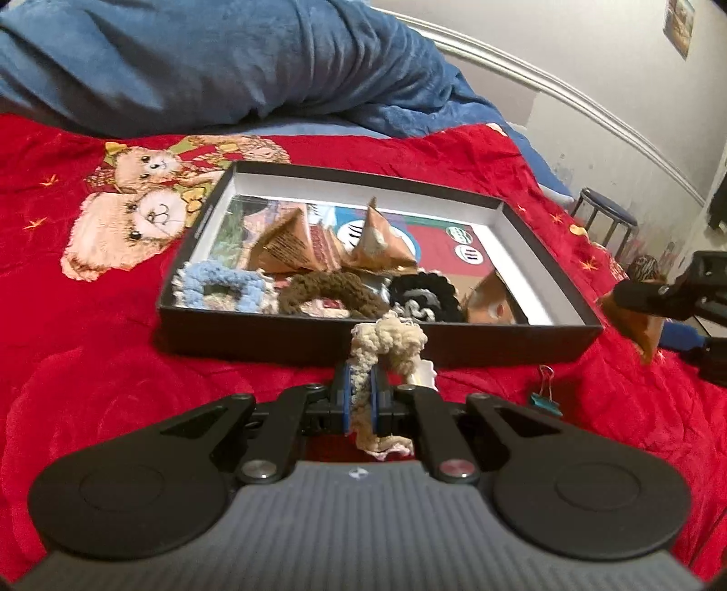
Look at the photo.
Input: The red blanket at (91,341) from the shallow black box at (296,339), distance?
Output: The distance from the red blanket at (91,341) to the shallow black box at (296,339) is 13.7 cm.
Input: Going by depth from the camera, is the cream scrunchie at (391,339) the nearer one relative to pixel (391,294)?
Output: yes
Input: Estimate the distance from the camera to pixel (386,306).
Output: The photo places pixel (386,306) at a depth of 21.9 cm.
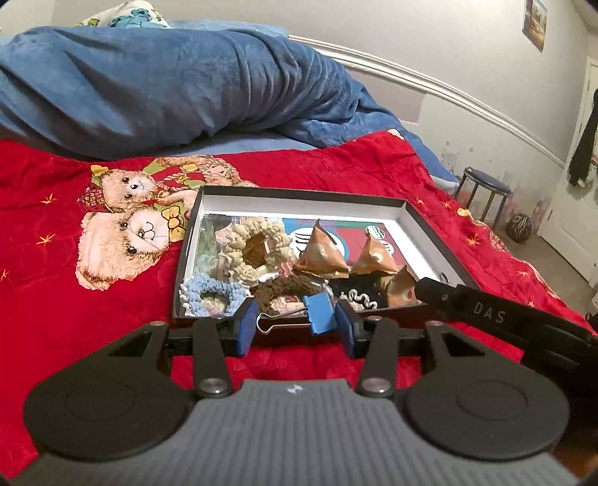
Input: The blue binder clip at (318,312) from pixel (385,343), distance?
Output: The distance from the blue binder clip at (318,312) to pixel (385,343) is 6.4 cm.
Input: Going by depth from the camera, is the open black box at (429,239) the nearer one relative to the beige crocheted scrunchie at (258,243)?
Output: no
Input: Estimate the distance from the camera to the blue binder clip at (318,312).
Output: The photo places the blue binder clip at (318,312) at a depth of 14.2 cm.
